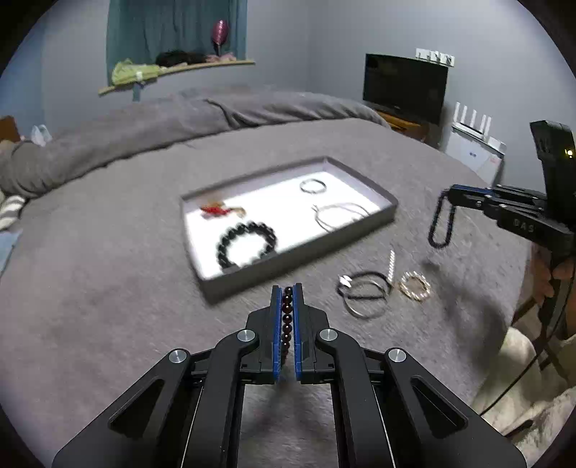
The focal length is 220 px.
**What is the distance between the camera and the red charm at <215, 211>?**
Roughly 336 mm

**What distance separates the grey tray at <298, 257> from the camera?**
Roughly 251 mm

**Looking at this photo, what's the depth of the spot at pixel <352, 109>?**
Roughly 868 mm

